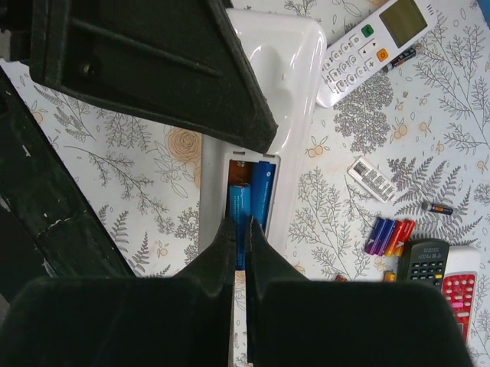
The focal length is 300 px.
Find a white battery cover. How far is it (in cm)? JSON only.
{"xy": [373, 180], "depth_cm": 32.1}
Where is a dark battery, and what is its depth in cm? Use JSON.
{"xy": [438, 207], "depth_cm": 33.3}
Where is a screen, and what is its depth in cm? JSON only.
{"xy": [403, 22], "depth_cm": 27.8}
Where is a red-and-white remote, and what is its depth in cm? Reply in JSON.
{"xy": [459, 294], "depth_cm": 35.0}
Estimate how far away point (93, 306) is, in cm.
3.2
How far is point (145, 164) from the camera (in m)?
0.294
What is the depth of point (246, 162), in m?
0.140
